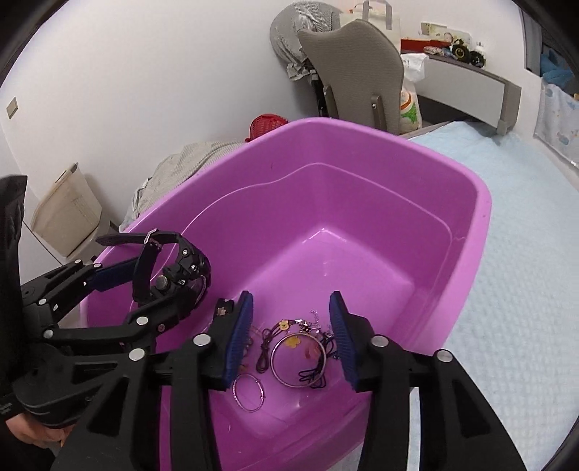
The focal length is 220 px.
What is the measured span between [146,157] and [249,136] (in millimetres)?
560

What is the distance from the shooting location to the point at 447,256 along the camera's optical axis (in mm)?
181

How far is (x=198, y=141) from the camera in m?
0.963

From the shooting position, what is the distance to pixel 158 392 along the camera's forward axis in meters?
0.061

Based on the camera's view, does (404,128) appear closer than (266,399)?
No

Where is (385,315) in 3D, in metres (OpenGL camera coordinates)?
(0.125, -0.089, -0.267)

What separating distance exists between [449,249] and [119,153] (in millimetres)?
1240

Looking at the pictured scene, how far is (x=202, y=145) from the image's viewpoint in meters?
0.840

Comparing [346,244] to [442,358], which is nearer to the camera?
[442,358]

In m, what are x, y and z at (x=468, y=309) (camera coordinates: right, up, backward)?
(0.256, -0.089, -0.235)

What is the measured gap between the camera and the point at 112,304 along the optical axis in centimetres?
17.9

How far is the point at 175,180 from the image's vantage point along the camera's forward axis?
0.784 metres

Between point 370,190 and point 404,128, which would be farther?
point 404,128

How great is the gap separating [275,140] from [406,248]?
21.4 centimetres

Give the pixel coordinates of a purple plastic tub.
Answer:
[481,217]

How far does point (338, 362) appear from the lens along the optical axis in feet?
0.797

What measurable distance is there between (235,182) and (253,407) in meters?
0.277

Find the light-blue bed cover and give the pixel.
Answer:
[525,290]

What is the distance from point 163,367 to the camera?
6.4 centimetres
